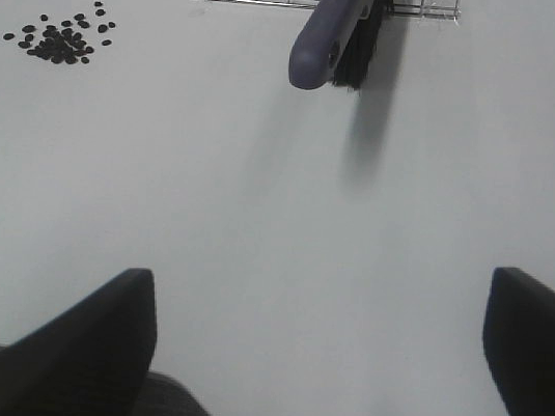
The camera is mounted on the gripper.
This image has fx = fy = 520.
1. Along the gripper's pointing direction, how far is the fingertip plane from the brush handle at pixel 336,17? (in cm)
26
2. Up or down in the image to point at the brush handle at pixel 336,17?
up
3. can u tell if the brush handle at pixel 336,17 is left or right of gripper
right
